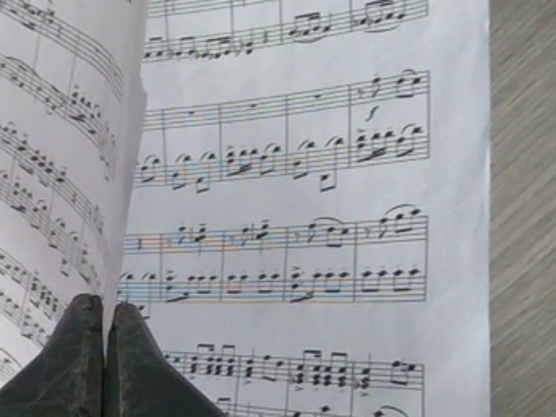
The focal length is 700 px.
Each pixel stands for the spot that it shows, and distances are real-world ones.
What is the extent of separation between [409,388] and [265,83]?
112 millimetres

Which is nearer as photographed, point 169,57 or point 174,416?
point 174,416

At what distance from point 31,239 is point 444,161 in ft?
0.463

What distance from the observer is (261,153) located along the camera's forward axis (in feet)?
0.818

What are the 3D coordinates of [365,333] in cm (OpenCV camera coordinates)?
(2.5, 3.7, 21.9)

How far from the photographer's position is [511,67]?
269mm

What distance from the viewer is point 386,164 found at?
23.0cm

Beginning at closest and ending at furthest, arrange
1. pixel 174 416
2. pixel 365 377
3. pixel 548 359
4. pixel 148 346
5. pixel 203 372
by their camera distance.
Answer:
pixel 174 416 < pixel 148 346 < pixel 365 377 < pixel 203 372 < pixel 548 359

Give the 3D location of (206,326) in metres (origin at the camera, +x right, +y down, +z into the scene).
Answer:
(-0.025, 0.041, 0.244)

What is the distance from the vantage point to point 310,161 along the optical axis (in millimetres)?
242

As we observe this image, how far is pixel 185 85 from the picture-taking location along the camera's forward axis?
257 millimetres

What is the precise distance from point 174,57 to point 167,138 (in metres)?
0.029

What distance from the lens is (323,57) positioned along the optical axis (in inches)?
9.74

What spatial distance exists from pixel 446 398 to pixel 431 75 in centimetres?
9.6

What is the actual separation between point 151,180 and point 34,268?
54 millimetres

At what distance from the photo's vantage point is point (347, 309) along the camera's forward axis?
8.82 inches

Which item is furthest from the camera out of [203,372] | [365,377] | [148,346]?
[203,372]

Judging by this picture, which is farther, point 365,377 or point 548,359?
point 548,359

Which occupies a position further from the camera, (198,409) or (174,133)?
(174,133)

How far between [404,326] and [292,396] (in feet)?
0.133

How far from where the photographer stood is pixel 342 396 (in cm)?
21.7

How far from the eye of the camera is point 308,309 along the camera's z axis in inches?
9.04

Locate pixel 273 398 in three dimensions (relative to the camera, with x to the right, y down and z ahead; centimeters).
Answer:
(-0.2, 6.0, 22.6)
